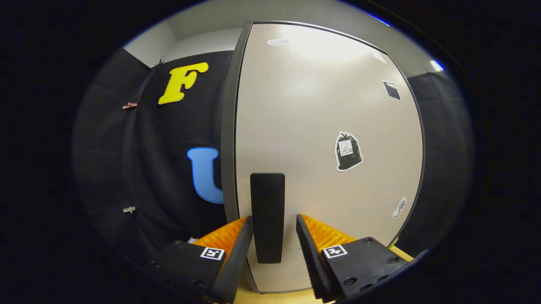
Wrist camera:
What's the distance from my viewpoint to the surface at (158, 139)?
Answer:
approx. 50.7 cm
Estimate depth: the surface at (192, 88).
Answer:
approx. 53.7 cm
The surface at (184, 168): more than 20 cm from the lens or not? Write 1 for yes and 0 for no.
Answer:
1
